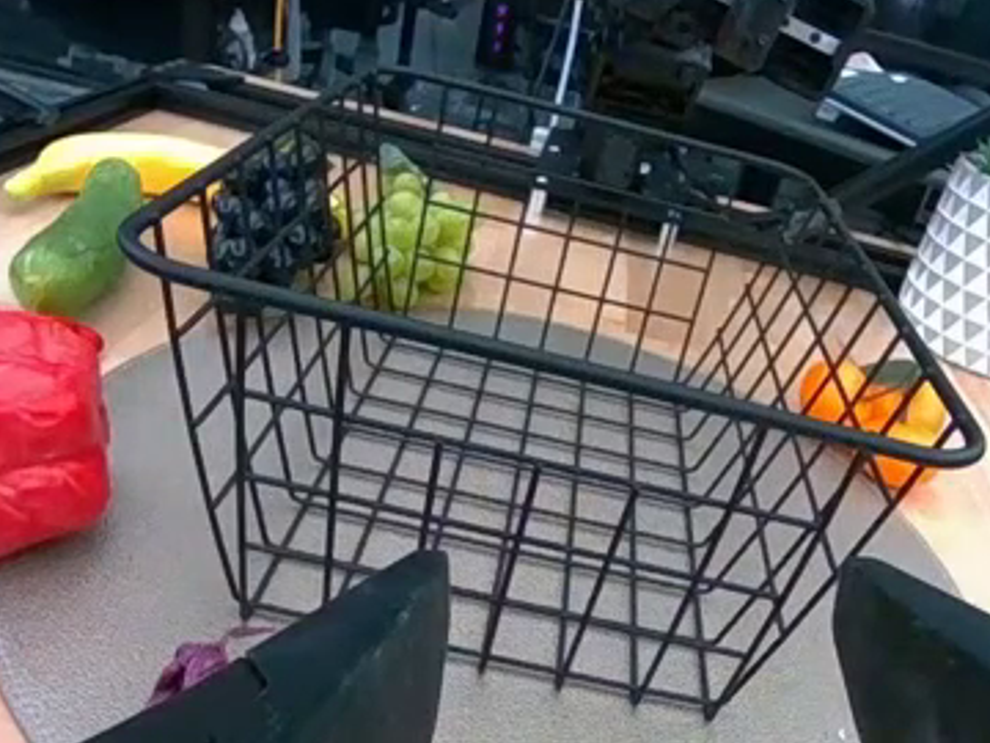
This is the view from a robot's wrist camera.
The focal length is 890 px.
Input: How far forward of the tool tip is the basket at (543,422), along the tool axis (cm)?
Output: Roughly 34.6 cm.
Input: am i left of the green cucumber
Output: no
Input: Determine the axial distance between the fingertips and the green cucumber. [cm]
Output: About 32.8 cm, forward only.
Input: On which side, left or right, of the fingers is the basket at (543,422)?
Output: I'm going with left.
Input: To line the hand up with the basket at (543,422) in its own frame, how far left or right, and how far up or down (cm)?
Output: Go 2.4 cm to the left and 9.6 cm down.
